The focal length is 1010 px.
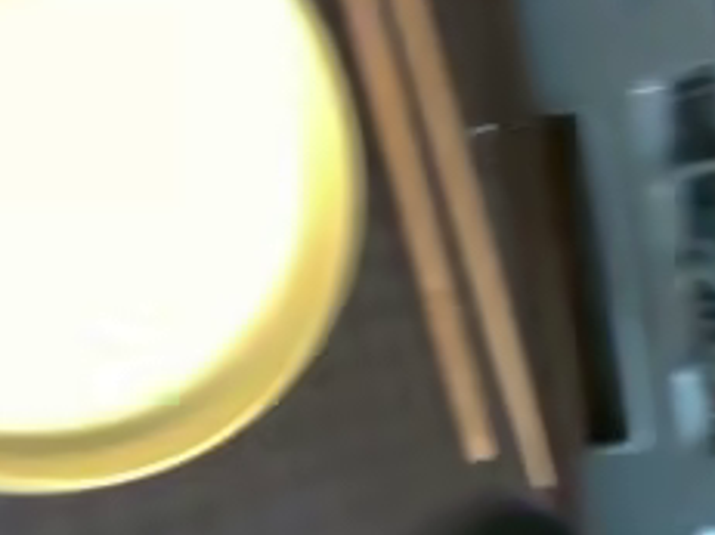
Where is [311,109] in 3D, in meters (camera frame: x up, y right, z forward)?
(0.052, -0.013, 0.355)

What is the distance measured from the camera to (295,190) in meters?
0.36

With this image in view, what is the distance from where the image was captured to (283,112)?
0.36 m

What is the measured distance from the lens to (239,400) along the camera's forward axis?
0.33 metres

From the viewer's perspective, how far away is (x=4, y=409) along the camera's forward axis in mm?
298

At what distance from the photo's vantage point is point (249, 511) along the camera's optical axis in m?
0.34

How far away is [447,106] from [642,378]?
0.453 feet

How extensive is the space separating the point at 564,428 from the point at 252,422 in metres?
0.15

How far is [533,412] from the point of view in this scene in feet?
1.39

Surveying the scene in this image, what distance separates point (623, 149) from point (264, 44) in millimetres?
149

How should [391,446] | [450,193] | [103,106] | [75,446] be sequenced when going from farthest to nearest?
[450,193] > [391,446] > [103,106] > [75,446]

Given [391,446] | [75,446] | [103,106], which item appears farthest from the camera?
[391,446]

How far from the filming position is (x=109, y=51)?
1.081ft

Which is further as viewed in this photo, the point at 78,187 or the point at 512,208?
the point at 512,208

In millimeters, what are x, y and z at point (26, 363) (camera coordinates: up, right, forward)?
(-28, -89, 303)

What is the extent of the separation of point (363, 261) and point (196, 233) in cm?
6.6

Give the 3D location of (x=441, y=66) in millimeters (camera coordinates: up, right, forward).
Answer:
(79, 35, 412)

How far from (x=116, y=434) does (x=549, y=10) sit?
24.5 cm

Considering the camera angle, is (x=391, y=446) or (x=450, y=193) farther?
(x=450, y=193)

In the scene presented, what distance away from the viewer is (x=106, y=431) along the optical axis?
311 mm

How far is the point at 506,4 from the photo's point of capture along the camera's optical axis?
435mm

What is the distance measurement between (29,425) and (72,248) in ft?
0.17
